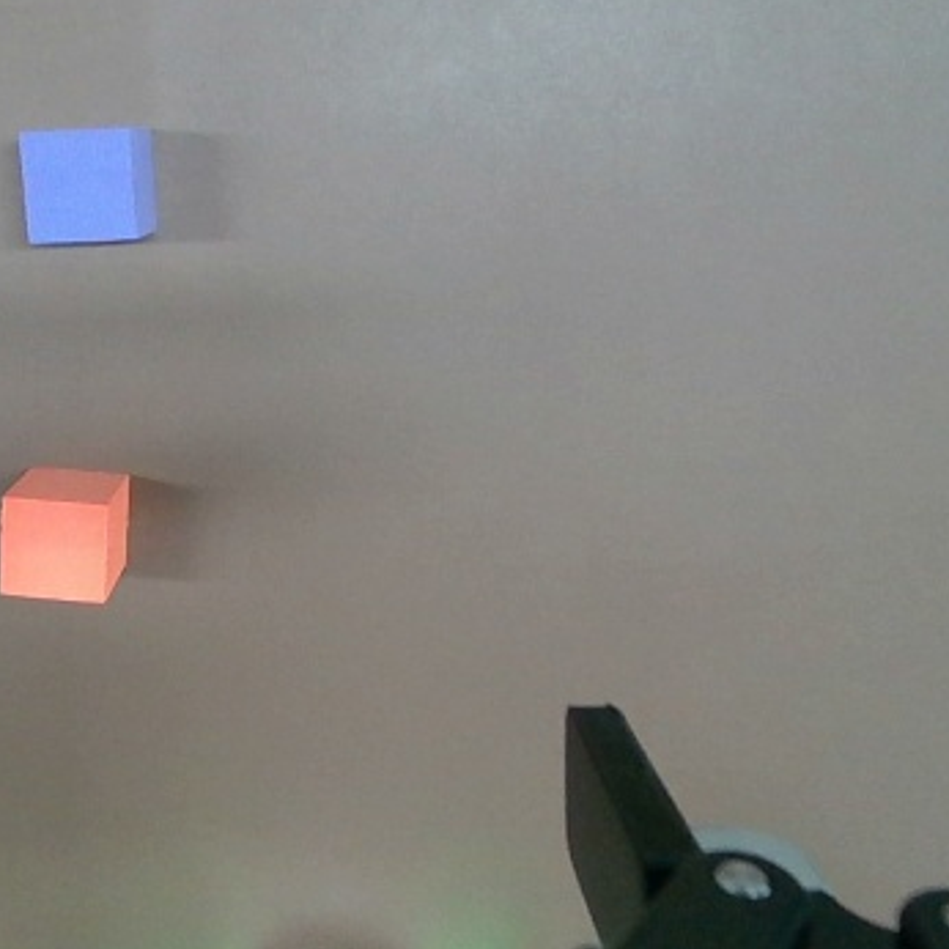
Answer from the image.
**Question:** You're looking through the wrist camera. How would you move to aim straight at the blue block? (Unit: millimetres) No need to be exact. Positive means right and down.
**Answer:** (-111, -102)

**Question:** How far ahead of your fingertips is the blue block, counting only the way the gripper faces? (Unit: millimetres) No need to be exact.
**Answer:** 417

